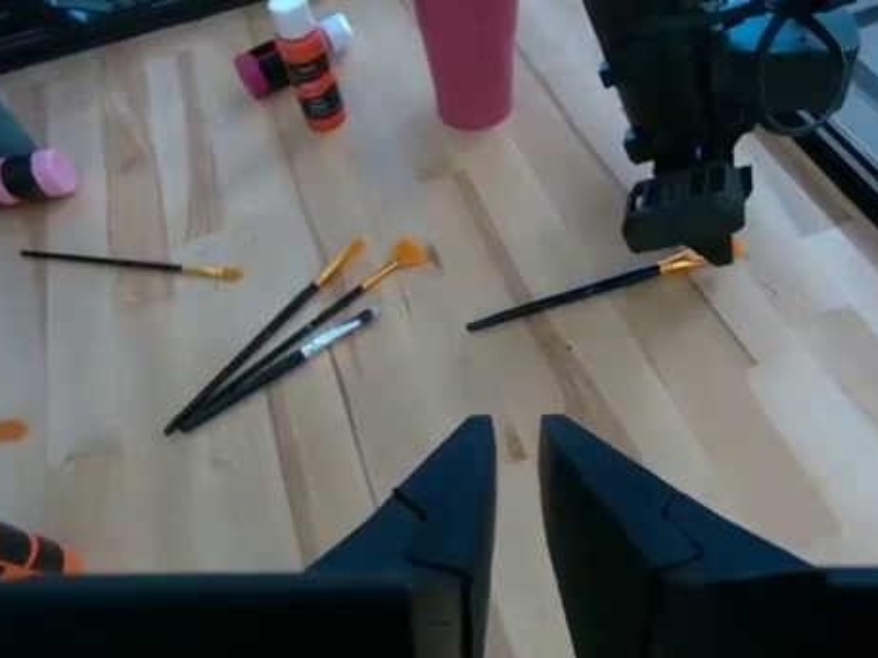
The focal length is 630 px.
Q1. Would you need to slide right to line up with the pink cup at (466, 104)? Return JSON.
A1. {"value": false}

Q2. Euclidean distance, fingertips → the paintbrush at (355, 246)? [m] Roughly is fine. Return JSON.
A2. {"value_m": 0.34}

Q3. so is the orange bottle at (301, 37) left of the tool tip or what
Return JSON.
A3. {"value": true}

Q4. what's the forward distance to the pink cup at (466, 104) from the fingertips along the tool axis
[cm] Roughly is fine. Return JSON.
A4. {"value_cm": 40}

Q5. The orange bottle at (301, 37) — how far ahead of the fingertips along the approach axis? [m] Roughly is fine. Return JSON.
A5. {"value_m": 0.38}

